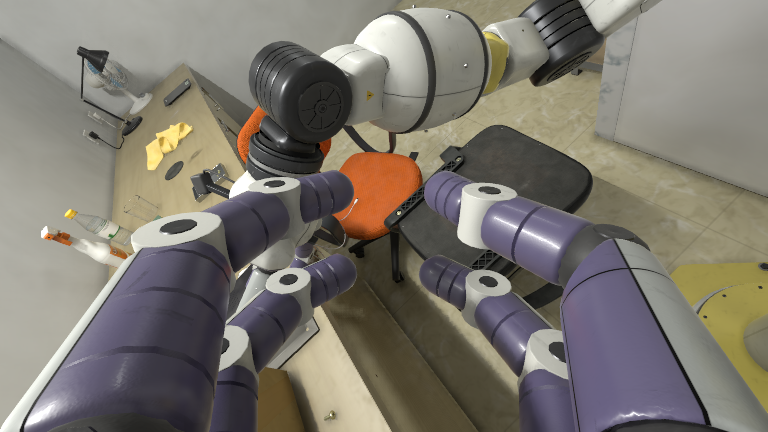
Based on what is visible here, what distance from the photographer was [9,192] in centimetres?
112.4

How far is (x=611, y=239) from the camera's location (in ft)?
0.334

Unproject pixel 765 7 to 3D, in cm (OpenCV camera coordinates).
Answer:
(93.3, -51.0, 75.9)

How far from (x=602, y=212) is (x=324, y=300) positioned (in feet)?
4.737

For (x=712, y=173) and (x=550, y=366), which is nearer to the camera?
(x=550, y=366)

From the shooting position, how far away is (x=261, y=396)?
0.544m

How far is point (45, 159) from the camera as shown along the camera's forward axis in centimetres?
140.7

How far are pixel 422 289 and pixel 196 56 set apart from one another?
8.277ft

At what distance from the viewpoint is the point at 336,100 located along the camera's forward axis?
0.313 meters

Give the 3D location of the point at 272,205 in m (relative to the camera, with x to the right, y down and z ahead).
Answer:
(-0.051, -0.005, 0.142)

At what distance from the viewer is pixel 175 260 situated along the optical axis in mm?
90

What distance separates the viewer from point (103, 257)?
1057 millimetres

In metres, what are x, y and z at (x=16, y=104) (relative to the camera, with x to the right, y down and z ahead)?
(-1.820, -0.552, 1.538)

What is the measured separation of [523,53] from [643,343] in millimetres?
509

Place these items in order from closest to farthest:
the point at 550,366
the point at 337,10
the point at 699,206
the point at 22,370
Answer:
the point at 550,366 → the point at 22,370 → the point at 699,206 → the point at 337,10

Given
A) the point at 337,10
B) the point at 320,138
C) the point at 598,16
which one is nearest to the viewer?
the point at 320,138

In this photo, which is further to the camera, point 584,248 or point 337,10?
point 337,10

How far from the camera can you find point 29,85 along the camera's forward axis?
1761mm

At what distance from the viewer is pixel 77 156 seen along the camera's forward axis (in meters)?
1.620

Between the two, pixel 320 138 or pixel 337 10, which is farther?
pixel 337 10

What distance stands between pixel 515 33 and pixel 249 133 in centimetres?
93.1

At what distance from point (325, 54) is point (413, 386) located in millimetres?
850

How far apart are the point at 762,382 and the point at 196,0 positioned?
3.414 meters
